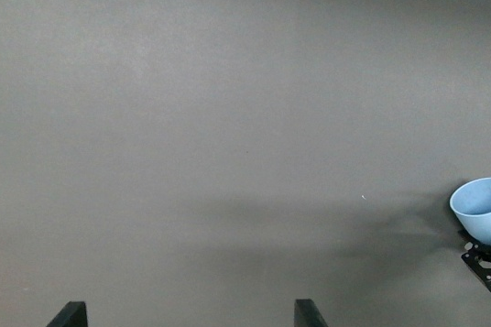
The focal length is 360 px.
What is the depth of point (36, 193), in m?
0.531
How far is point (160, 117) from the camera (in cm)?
51.2
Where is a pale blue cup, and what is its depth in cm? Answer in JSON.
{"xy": [477, 202], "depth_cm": 52.5}
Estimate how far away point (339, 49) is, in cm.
49.7
